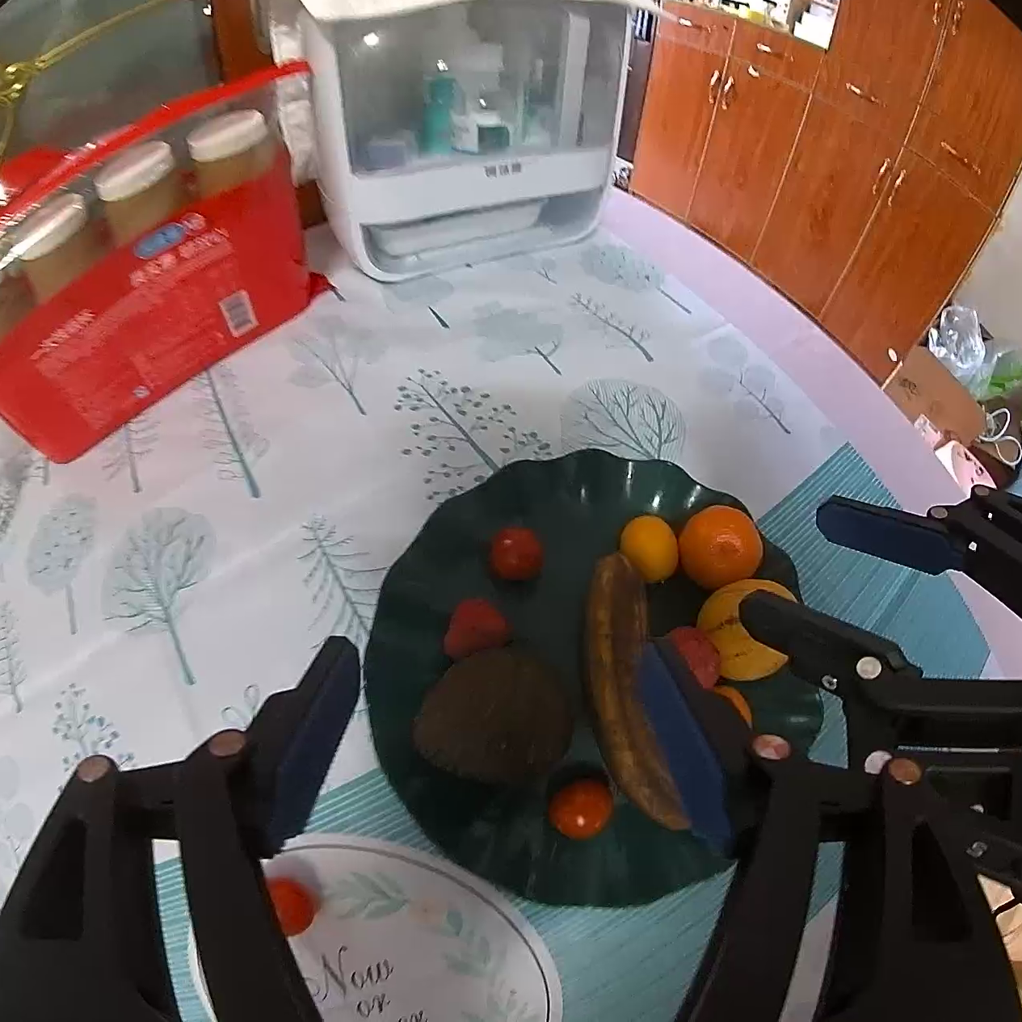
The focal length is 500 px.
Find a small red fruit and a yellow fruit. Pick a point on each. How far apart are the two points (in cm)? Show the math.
Small red fruit: pixel (516, 549), depth ≈ 24.8 cm
Yellow fruit: pixel (650, 545), depth ≈ 24.8 cm
Offset across the image ≈ 7.0 cm
Depth offset = 24.8 - 24.8 = 0.0 cm
Straight-line distance = √(offset across the image² + depth offset²) = √(7.0² + 0.0²) = 7.0 cm
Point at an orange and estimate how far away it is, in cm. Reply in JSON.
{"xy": [722, 549], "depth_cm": 23.6}
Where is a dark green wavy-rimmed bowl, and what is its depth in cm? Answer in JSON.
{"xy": [578, 498], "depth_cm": 27.7}
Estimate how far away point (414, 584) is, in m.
0.245
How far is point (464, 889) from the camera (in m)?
0.193
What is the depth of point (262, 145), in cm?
23.3
